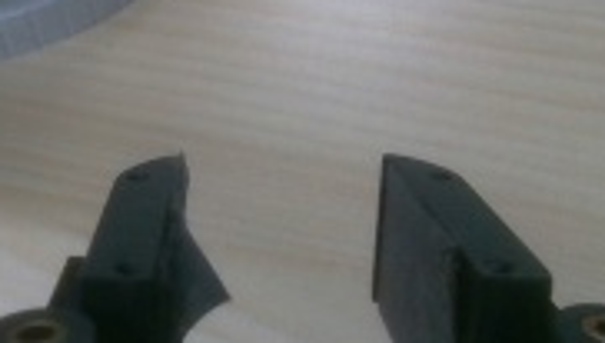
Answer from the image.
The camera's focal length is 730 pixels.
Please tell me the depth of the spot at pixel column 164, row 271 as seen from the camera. Roughly 0.078 m.
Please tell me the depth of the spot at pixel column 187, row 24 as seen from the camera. Roughly 0.228 m.
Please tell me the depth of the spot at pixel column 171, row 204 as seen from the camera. Roughly 0.091 m.
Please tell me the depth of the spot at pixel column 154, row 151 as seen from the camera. Roughly 0.196 m.
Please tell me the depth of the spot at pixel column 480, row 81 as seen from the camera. Roughly 0.213 m.
